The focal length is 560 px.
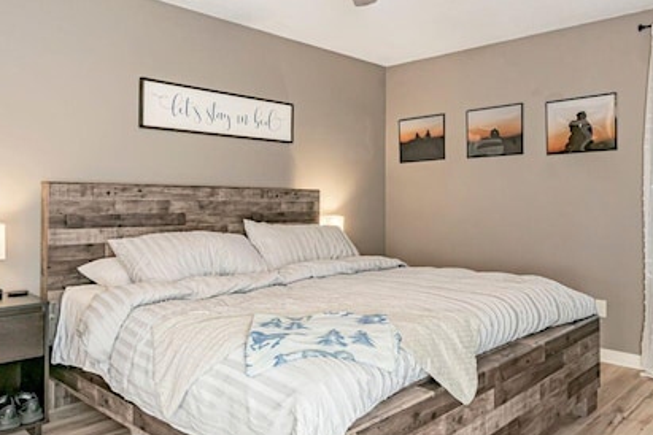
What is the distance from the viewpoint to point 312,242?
398 cm

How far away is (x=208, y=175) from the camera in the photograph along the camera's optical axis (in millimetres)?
4039

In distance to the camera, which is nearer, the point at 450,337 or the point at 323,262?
the point at 450,337

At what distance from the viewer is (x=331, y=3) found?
12.3 ft

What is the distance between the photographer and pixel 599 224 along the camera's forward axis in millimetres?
4013

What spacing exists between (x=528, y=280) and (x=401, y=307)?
0.97m

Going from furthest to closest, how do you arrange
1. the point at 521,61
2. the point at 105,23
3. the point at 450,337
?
the point at 521,61 → the point at 105,23 → the point at 450,337

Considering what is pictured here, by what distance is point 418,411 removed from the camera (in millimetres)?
1907

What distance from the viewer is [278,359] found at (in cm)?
184

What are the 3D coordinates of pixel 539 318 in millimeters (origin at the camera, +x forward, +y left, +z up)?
(2689, -1038, -490)

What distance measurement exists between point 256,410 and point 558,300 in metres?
1.79

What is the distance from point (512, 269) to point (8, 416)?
352 cm

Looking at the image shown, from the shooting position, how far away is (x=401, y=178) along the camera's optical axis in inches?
209

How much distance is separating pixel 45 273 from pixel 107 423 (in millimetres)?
894

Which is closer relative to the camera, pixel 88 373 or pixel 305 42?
pixel 88 373

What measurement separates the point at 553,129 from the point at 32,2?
3.58 m

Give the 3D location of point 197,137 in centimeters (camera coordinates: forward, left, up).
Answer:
(397, 89, 56)

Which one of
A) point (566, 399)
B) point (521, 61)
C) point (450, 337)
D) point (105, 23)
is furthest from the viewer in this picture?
point (521, 61)

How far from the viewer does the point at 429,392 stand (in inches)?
77.7

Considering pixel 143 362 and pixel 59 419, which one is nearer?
pixel 143 362

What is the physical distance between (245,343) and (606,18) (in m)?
3.52

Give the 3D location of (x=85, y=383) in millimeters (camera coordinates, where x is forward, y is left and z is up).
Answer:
(2886, 1198, -827)

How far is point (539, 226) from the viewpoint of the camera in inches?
171
